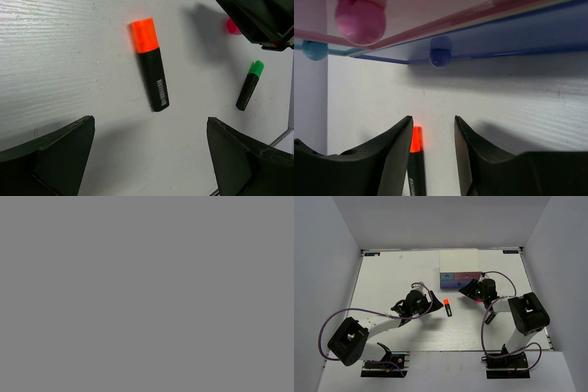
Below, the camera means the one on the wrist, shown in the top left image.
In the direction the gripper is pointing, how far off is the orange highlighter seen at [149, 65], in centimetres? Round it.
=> 8
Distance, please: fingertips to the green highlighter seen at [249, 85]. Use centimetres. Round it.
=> 30
